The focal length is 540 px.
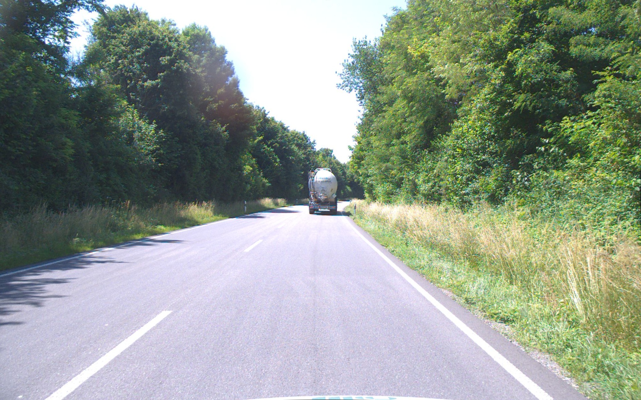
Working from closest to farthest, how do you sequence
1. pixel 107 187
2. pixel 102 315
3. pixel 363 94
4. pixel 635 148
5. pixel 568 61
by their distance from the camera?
1. pixel 102 315
2. pixel 635 148
3. pixel 568 61
4. pixel 107 187
5. pixel 363 94

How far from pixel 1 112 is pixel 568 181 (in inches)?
733

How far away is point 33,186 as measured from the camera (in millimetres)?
21527

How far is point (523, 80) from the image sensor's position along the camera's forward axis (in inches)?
663

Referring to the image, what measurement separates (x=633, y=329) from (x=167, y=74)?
36.6m

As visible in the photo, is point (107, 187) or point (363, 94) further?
point (363, 94)

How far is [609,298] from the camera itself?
20.0 feet

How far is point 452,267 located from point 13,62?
16.3 m

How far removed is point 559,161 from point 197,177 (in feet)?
113

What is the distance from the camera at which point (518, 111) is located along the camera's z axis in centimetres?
1791

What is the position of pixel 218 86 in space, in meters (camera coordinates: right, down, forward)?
(-10.50, -10.29, 52.81)

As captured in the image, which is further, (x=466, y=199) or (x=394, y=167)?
(x=394, y=167)

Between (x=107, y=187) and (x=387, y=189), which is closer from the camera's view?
(x=107, y=187)

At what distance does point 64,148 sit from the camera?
24.7m

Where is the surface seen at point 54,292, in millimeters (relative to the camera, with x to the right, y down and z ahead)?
(-4200, 1423, 8362)

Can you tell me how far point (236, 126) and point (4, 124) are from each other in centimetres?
3207

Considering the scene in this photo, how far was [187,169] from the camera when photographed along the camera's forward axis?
1672 inches

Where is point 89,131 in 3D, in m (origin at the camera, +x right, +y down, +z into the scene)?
(-11.34, -3.00, 25.90)

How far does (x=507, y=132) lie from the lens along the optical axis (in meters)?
18.9

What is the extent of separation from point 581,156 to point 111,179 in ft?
78.2

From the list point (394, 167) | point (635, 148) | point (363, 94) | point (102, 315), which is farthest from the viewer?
point (363, 94)

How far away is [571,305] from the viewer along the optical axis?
21.9ft

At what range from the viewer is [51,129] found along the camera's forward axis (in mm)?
24546
